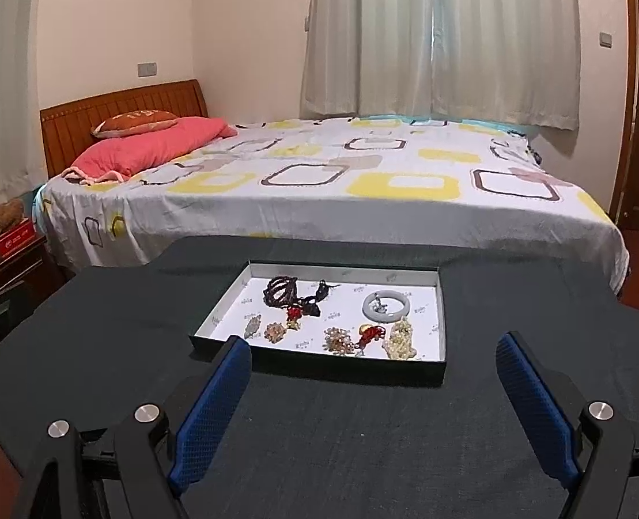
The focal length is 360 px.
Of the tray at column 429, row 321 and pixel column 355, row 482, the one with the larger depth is the tray at column 429, row 321.
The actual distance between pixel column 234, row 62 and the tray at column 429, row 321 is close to 90 inches.
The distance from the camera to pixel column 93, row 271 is 28 inches.
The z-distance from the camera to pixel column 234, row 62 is 83 inches.
